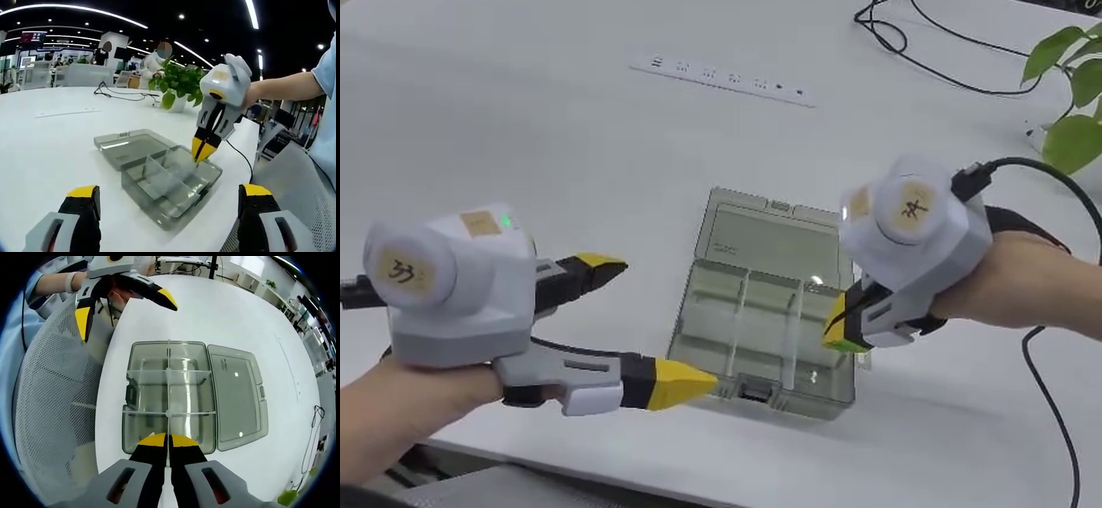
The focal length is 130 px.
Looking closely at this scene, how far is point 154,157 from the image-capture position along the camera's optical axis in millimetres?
246

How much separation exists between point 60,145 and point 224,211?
0.375 meters

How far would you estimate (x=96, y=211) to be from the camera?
0.226 ft

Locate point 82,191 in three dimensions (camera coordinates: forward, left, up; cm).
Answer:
(7.7, 6.7, -5.0)

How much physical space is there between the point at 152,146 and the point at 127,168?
11.0 centimetres

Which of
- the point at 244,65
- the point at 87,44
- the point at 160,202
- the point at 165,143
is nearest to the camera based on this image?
the point at 244,65

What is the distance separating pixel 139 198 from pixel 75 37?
256.14 inches

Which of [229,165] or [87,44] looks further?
[87,44]

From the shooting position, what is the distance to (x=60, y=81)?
172.3cm

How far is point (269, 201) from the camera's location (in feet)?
0.205

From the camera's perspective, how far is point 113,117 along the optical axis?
0.465 m

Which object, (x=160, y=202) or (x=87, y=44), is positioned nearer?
(x=160, y=202)

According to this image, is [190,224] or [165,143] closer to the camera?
[190,224]

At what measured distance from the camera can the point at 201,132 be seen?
0.243m

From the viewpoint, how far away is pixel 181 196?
211 mm

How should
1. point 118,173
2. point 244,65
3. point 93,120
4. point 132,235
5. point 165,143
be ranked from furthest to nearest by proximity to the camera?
1. point 93,120
2. point 165,143
3. point 118,173
4. point 244,65
5. point 132,235

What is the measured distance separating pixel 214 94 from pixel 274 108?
4.812 meters

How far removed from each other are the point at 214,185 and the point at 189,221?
12.0 cm

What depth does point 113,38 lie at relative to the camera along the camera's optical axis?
166.16 inches

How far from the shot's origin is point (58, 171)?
167 millimetres

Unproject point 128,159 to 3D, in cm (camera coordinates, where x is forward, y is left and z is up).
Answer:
(23.3, 7.3, -6.2)

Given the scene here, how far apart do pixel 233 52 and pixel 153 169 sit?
510.3 centimetres

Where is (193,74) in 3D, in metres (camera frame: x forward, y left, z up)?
(0.667, -0.137, 0.280)
